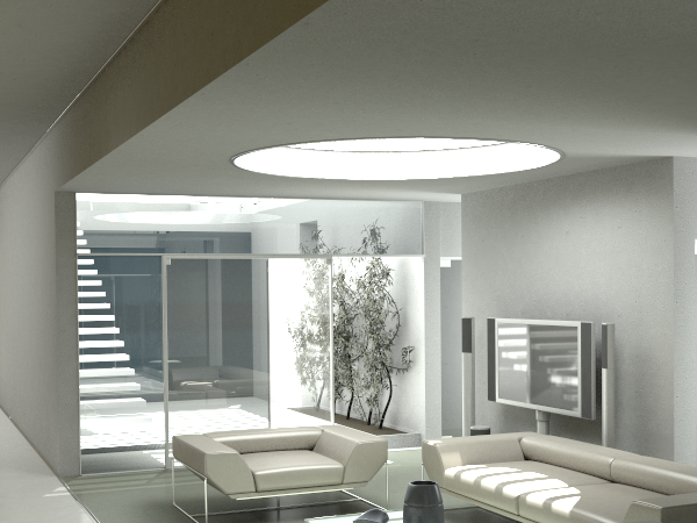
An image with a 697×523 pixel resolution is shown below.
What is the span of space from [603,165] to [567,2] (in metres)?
4.83

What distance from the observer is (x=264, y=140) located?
658cm

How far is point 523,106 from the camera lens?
547cm

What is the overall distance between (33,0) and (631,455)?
4.79 meters

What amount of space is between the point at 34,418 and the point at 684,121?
823cm

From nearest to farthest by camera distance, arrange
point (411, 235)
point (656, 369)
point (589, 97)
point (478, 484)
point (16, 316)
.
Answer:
point (589, 97) < point (478, 484) < point (656, 369) < point (411, 235) < point (16, 316)

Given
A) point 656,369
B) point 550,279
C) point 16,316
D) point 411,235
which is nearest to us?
point 656,369

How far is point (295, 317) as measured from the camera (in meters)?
10.6

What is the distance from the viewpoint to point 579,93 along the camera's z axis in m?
5.13

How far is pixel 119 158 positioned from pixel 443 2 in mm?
4388

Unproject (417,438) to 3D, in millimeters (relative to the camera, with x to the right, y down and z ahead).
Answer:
(764, 1958, 11298)

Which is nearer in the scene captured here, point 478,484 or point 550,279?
point 478,484

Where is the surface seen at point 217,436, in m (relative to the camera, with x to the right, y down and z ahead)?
(-1.05, 1.41, 8.25)

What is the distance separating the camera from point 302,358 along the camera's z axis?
1063 centimetres

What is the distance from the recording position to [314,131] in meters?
6.27

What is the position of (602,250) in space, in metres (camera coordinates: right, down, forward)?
(2.06, -0.09, 8.38)

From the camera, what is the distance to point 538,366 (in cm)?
881

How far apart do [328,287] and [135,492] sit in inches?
120

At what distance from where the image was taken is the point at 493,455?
7.84 meters

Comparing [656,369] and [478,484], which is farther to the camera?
[656,369]

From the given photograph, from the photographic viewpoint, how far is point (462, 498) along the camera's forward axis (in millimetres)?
7354

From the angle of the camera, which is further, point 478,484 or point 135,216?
point 135,216

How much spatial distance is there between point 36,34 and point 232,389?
490 cm
